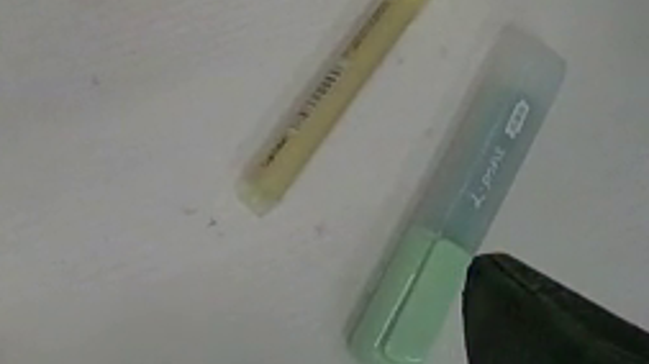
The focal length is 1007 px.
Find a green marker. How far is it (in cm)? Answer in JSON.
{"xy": [460, 206], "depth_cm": 31.3}
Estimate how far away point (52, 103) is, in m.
0.282
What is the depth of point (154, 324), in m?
0.293
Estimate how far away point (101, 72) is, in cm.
28.7
